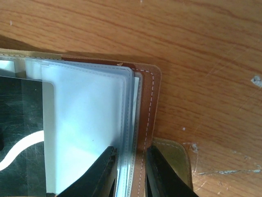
- In order to align with the dark card at (x=20, y=123), should the arm translate left or right?
A: right B: left
- B: left
- The dark card at (x=20, y=123) is how far from the camera?
A: 10.3 cm B: 16.3 cm
- A: 10.3 cm
- how much up/down does the arm need to go, in the end effector's frame, to face the dark card at (x=20, y=123) straight on
- Up by 1.1 cm.
